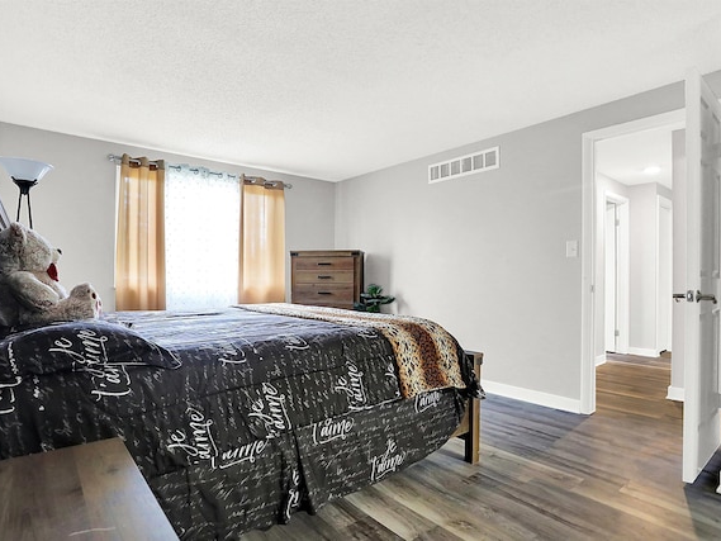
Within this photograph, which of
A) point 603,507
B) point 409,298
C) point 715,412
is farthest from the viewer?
point 409,298

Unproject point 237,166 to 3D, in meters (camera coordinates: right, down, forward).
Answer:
(-1.42, -1.20, 4.68)

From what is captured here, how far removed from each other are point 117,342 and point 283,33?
1.75 meters

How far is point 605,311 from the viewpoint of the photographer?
17.8 feet

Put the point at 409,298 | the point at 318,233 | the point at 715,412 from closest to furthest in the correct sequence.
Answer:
the point at 715,412 → the point at 409,298 → the point at 318,233

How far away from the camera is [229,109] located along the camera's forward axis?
122 inches

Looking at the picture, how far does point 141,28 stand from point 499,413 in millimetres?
3386

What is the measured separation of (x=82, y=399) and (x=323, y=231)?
446cm

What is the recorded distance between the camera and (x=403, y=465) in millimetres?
2022

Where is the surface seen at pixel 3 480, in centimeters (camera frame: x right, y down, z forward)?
(-75, 44, 83)

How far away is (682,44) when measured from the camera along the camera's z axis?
236cm

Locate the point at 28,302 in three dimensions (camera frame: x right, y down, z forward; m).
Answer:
(-1.16, 0.11, 1.40)

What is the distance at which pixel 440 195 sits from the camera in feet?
14.1

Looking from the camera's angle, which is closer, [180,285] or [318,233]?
[180,285]

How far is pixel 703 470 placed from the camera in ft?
7.43

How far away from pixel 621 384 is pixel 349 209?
3.58 meters

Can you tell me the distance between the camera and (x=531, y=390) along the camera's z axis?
3519 millimetres

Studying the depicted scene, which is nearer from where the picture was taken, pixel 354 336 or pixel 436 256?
pixel 354 336

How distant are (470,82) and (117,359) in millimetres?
2607

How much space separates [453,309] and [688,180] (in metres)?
2.37

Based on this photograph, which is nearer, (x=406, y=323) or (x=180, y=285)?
(x=406, y=323)

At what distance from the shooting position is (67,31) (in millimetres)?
2079

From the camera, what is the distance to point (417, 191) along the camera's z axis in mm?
4543
